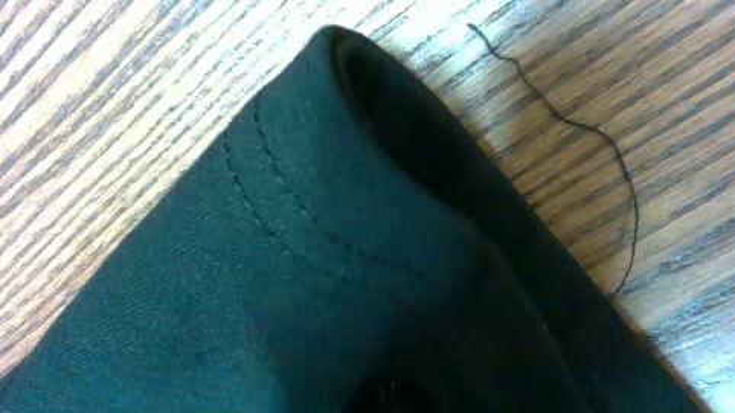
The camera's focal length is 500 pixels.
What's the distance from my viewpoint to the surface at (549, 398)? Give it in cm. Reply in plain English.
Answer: The surface at (549, 398) sits 8.5 centimetres from the camera.
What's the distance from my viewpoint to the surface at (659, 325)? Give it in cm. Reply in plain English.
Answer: The surface at (659, 325) sits 8.0 centimetres from the camera.
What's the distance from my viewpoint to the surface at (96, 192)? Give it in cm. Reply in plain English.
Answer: The surface at (96, 192) sits 11.0 centimetres from the camera.
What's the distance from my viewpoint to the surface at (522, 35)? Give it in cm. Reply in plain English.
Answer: The surface at (522, 35) sits 7.8 centimetres from the camera.
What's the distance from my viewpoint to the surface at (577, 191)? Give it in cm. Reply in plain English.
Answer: The surface at (577, 191) sits 8.0 centimetres from the camera.
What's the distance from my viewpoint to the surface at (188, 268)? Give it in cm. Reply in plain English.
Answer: The surface at (188, 268) sits 9.9 centimetres from the camera.
